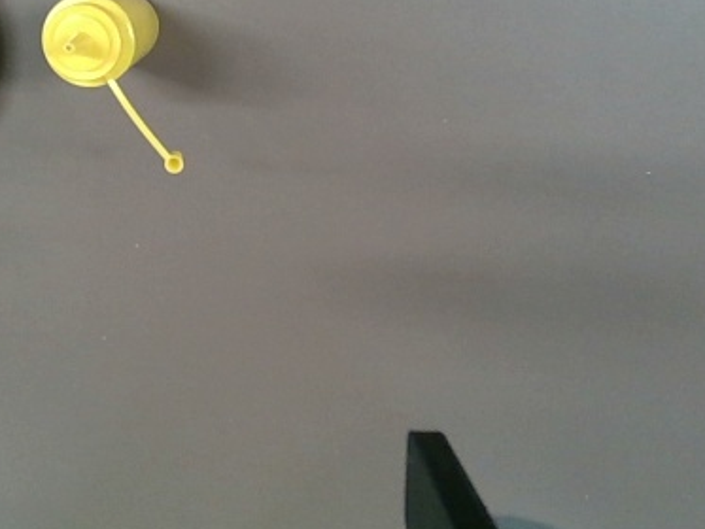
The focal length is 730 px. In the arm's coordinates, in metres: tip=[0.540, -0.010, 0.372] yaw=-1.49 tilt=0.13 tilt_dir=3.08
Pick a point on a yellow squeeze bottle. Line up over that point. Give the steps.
Yellow squeeze bottle: at (97, 34)
Going straight down, the gripper lands at: (235, 136)
Offset right in the image ≈ -0.064 m
Offset up in the image ≈ 0.079 m
Image right, in the arm's axes = (cos(yaw), sin(yaw)) = (cos(-1.49), sin(-1.49)) = (0.081, -0.997)
Image up, in the arm's axes = (-sin(yaw), cos(yaw)) = (0.997, 0.081)
Move = offset right · image right + offset up · image up = -0.064 · (0.081, -0.997) + 0.079 · (0.997, 0.081) = (0.074, 0.070) m
New position = tip + move = (0.540, -0.010) + (0.074, 0.070) = (0.614, 0.060) m
Distance to move = √(0.074² + 0.070²) = 0.102 m
Lined up before moving (within 0.02 m)? 0.102 ≥ 0.02, so no
